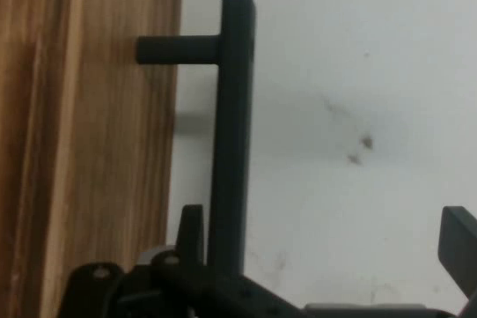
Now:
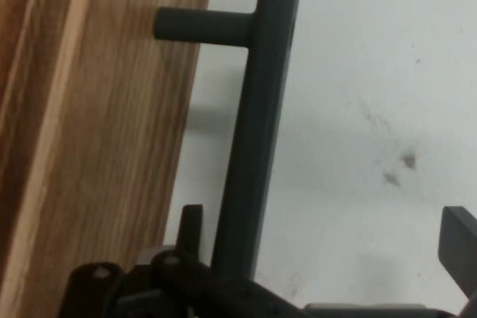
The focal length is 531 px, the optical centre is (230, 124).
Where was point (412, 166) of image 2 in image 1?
[370, 147]
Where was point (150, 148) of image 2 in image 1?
[145, 157]
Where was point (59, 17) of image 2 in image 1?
[60, 67]
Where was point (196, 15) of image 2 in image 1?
[171, 41]
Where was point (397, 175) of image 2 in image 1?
[358, 156]
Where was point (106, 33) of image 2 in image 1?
[97, 71]
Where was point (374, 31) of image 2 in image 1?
[327, 31]
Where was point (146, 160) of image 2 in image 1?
[143, 168]
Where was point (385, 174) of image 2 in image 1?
[348, 156]
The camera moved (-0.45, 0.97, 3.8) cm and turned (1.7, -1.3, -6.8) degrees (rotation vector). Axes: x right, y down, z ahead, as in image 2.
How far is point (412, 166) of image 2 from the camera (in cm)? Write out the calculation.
Same point in image 1: (370, 147)
Lens distortion: small
Corrected for the turn = (370, 147) rotated by (-1.7, 1.3, 6.8) degrees = (379, 180)
Shift in x = 379 − 412 = -33 px
Pixels from centre = 379 − 230 = 149 px
Depth = (focal length × move right − pixels from centre × move ahead) / shift = (531 × (-0.45) − 149 × 3.8) / (-33) = (-238.95 − 566.2) / (-33) = -805.15 / (-33) = 24.4 cm
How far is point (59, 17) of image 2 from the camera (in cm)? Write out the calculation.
Same point in image 1: (60, 67)
Lens distortion: small
Corrected for the turn = (60, 67) rotated by (-1.7, 1.3, 6.8) degrees = (81, 64)
Shift in y = 64 − 17 = 47 px
Pixels from centre = 64 − 124 = -60 px
Depth = (focal length × move down − pixels from centre × move ahead) / shift = (531 × 0.97 − (-60) × 3.8) / 47 = (515.07 − (-228)) / 47 = 743.07 / 47 = 15.8 cm
